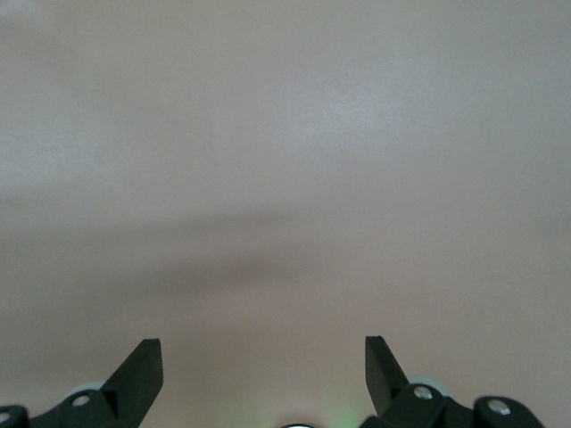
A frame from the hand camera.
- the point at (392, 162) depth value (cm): 62.1
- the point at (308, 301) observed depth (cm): 66.8
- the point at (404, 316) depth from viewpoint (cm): 66.9
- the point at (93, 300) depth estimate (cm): 67.6
